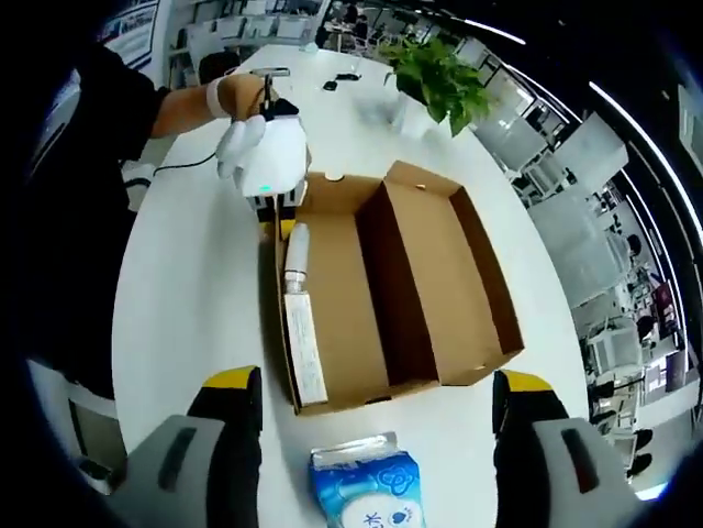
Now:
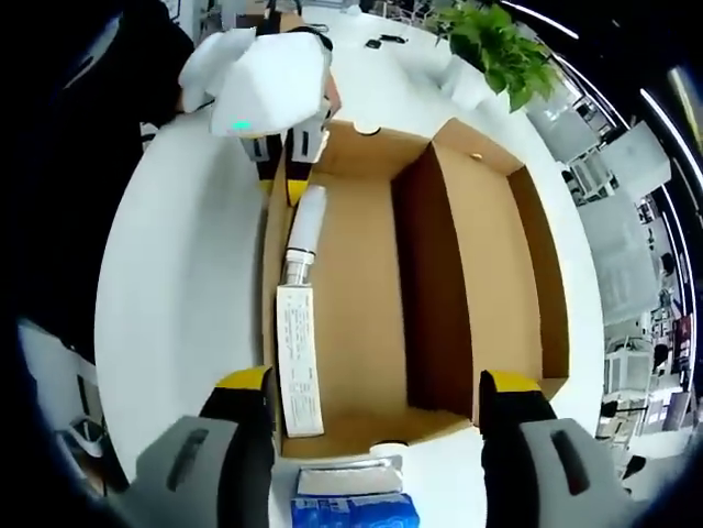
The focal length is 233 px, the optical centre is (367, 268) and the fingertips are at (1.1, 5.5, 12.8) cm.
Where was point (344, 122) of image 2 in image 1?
[317, 173]
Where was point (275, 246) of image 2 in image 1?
[277, 267]
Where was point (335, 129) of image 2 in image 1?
[311, 179]
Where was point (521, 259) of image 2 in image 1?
[465, 263]
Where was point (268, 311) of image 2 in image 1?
[280, 310]
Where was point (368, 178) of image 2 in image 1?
[337, 213]
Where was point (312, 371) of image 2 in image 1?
[315, 352]
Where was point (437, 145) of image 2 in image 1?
[388, 183]
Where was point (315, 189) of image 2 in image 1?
[300, 226]
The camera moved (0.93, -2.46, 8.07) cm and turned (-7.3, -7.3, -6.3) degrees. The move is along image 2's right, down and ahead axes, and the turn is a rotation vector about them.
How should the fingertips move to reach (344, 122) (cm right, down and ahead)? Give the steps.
Match in image 1: (317, 173)
Lens distortion: large, but it has little effect on this depth
Corrected for the turn = (317, 173) rotated by (7.3, 7.3, 6.3) degrees = (358, 135)
Parallax in x = 358 - 344 = 14 px
Pixels from centre = 358 - 367 = -9 px
Depth = (focal length × move right - pixels from centre × move ahead) / parallax = (233 × 0.93 - (-9) × 8.07) / 14 = (216.69 - (-72.63)) / 14 = 289.32 / 14 = 20.7 cm
Right of the camera ≈ -2.4 cm
Down from the camera ≈ -15.1 cm
Offset = (right, down, depth) - fingertips = (-2.4, -15.1, 20.7) - (1.1, 5.5, 12.8) = (-3.5, -20.6, 7.9) cm
Would closing now pinch that exact spot? no
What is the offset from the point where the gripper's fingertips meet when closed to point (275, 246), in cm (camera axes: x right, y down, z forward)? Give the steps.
Match in image 1: (277, 267)
Lens distortion: small
Corrected for the turn = (277, 267) rotated by (7.3, 7.3, 6.3) degrees = (311, 230)
Parallax in x = 311 - 275 = 36 px
Pixels from centre = 311 - 367 = -56 px
Depth = (focal length × move right - pixels from centre × move ahead) / parallax = (233 × 0.93 - (-56) × 8.07) / 36 = (216.69 - (-451.92)) / 36 = 668.61 / 36 = 18.6 cm
Right of the camera ≈ -7.8 cm
Down from the camera ≈ -1.8 cm
Offset = (right, down, depth) - fingertips = (-7.8, -1.8, 18.6) - (1.1, 5.5, 12.8) = (-8.9, -7.3, 5.8) cm
Would closing now pinch that exact spot? no
